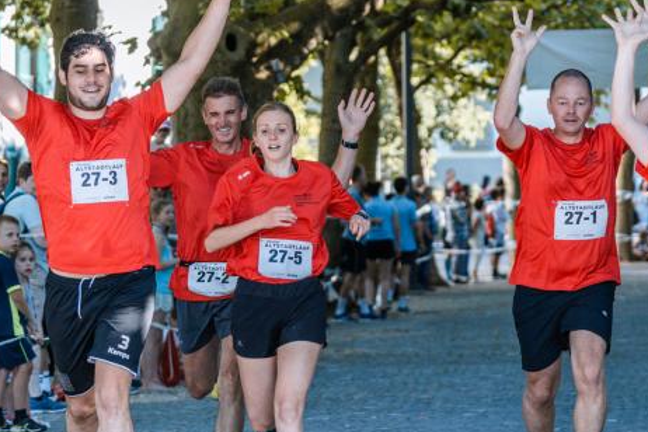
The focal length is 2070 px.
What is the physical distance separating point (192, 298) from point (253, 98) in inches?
378

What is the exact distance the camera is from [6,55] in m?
49.6

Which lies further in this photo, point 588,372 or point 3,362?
point 3,362

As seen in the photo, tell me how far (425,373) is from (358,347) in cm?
364

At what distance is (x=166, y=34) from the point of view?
17.9 m

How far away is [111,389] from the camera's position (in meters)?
7.95

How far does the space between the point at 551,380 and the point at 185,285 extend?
5.44 feet

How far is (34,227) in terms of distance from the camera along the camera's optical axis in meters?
14.2

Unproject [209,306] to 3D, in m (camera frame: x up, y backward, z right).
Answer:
(-0.40, -9.10, -0.50)

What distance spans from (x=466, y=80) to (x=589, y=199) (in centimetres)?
2927

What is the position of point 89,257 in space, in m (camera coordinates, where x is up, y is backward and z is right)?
(-0.16, -7.94, -0.90)

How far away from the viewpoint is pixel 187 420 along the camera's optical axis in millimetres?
13464

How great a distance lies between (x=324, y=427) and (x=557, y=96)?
4.57 m

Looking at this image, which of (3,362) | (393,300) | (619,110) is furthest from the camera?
(393,300)

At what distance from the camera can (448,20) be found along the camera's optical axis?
34.5 metres

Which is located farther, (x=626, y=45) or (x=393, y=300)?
(x=393, y=300)

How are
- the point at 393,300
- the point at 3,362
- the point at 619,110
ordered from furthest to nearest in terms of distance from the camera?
the point at 393,300 > the point at 3,362 > the point at 619,110

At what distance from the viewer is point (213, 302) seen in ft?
29.8

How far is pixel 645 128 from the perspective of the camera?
7.73 metres

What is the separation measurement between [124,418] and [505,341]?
12750mm

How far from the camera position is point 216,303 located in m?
9.08

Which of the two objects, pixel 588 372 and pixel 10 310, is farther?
pixel 10 310

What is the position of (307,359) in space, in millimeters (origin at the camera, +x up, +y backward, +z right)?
(-581, -8351, -65)
